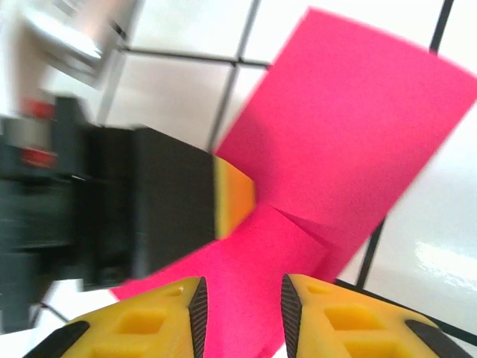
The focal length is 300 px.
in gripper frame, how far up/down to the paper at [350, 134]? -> up: 1.1 inches
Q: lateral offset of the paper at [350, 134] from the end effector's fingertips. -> right: 2.1 inches
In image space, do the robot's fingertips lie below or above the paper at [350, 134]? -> below
